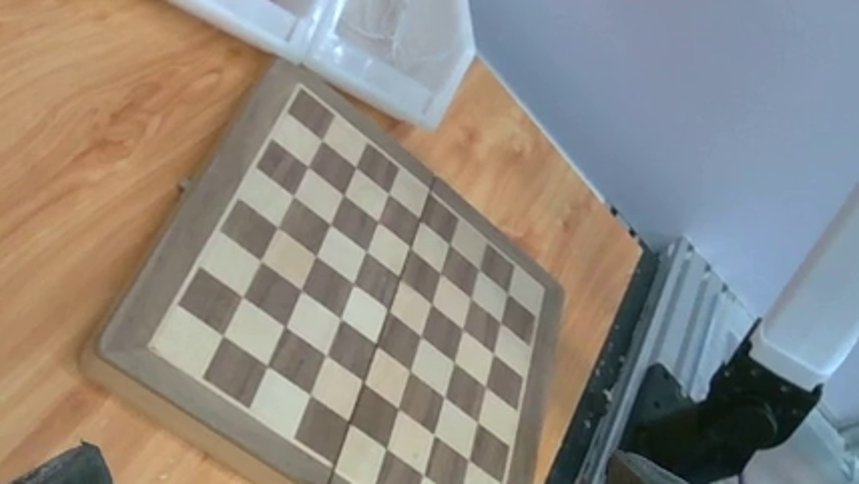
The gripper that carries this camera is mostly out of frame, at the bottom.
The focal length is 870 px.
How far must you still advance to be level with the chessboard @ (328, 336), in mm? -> 259mm ahead.
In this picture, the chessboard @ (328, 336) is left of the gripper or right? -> Should be left.
